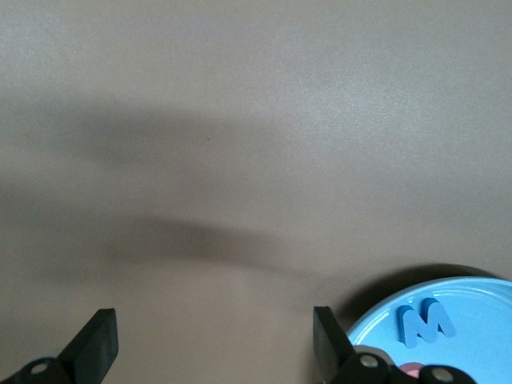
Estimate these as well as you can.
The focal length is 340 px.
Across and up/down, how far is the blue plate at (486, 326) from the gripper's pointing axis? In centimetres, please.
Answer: 20 centimetres right, 5 centimetres down
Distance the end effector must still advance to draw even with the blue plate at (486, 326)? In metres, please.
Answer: Approximately 0.08 metres
